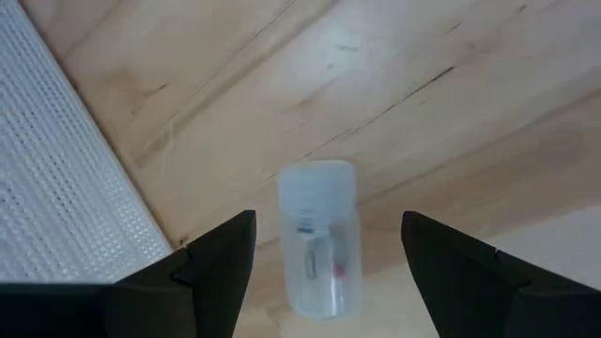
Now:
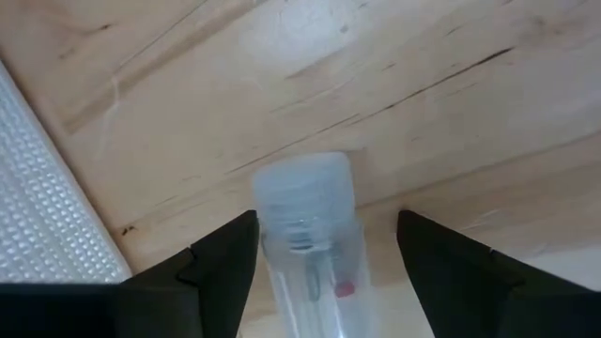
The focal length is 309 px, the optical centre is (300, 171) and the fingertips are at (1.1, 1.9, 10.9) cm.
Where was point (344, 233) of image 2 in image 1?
[341, 224]
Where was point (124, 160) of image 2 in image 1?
[179, 183]
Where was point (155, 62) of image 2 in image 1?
[199, 107]
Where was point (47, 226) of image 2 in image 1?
[127, 238]
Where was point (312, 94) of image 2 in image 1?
[313, 116]
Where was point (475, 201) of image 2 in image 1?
[441, 192]
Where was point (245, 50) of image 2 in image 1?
[263, 89]
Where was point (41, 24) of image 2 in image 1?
[119, 92]
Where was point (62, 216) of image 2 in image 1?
[137, 230]
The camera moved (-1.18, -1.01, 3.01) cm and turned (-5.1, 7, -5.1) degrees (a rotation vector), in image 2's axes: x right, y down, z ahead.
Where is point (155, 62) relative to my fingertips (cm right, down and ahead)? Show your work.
In image 1: (199, 107)
Lens distortion: small
Corrected for the turn = (199, 107) rotated by (5.1, -7, 5.1) degrees = (160, 63)
Parallax in x = 160 - 155 = 5 px, too small to triangulate
Depth: about 11.4 cm
Right of the camera = (x - centre x) * depth / focal length = (155 - 300) * 11.4 / 309 = -5.3 cm
Down from the camera = (y - centre y) * depth / focal length = (62 - 171) * 11.4 / 309 = -4.0 cm
From the fingertips = (right, down, depth) - fingertips = (-5.3, -4.0, 11.4) - (1.1, 1.9, 10.9) = (-6.4, -5.9, 0.5) cm
Is that point where the fingertips would close? no
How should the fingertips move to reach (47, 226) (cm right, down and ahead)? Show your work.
In image 1: (127, 238)
Lens distortion: small
Corrected for the turn = (127, 238) rotated by (5.1, -7, 5.1) degrees = (72, 196)
Parallax in y = 196 - 226 = -30 px
Pixels from centre = 196 - 171 = 25 px
Depth = (focal length * move down - pixels from centre * move ahead) / parallax = (309 * (-1.01) - 25 * 3.01) / (-30) = (-312.09 - 75.25) / (-30) = -387.34 / (-30) = 12.9 cm
Right of the camera: about -10.7 cm
Down from the camera: about 2.4 cm
From the fingertips = (right, down, depth) - fingertips = (-10.7, 2.4, 12.9) - (1.1, 1.9, 10.9) = (-11.8, 0.5, 2.0) cm
Is that point where the fingertips would close? no
